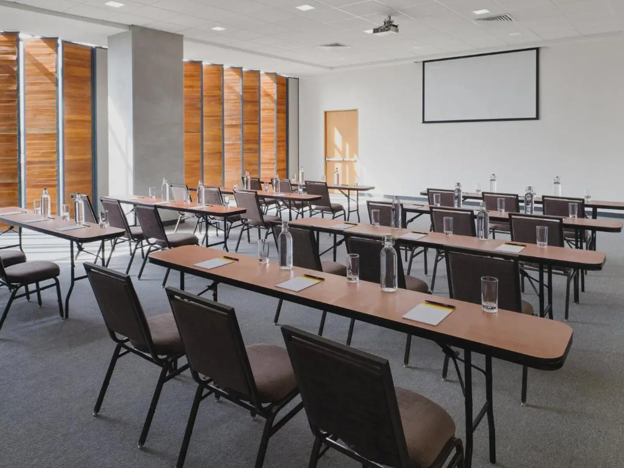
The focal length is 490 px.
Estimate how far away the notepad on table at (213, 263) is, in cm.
287.4
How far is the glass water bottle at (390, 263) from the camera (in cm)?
233.0
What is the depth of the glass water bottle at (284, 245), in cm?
275.4
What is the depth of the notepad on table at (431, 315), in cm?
202.0
